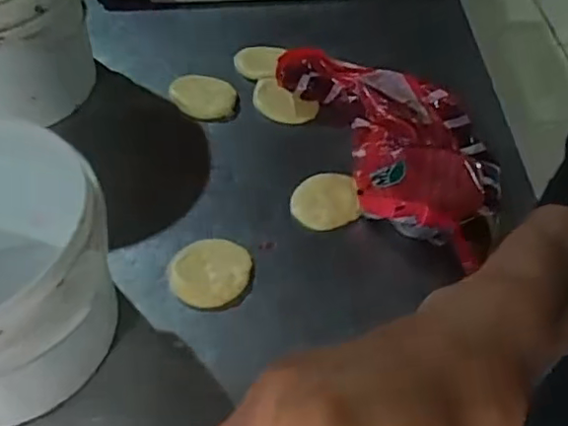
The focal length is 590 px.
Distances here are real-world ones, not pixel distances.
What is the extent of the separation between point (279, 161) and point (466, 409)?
20.80 inches

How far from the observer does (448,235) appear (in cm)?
62.0

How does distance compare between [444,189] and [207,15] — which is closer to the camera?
[444,189]

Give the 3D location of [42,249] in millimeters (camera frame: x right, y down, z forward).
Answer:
(-253, 39, 625)

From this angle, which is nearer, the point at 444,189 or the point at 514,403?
the point at 514,403

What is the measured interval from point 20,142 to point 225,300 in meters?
0.23

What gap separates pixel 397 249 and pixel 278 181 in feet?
0.51

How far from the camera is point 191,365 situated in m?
0.54

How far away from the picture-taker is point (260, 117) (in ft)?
2.39

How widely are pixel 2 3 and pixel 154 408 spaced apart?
41.6cm

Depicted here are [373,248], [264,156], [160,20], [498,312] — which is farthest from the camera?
[160,20]

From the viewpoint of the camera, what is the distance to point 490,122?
70.0cm

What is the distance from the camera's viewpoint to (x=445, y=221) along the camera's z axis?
59.8cm

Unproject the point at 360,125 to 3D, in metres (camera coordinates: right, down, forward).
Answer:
(0.088, -0.100, 0.684)

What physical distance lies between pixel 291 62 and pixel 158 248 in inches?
10.92

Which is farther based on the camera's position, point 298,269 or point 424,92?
point 424,92

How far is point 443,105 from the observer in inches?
26.54

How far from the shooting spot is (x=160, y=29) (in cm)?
87.1

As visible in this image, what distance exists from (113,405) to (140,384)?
0.03 m

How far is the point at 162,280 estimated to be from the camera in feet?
1.95

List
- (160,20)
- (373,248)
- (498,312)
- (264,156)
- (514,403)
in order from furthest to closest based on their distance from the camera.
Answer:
1. (160,20)
2. (264,156)
3. (373,248)
4. (498,312)
5. (514,403)

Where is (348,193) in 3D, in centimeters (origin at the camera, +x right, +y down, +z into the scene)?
(7.1, -2.1, 64.9)

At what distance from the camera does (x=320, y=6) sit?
2.944 feet
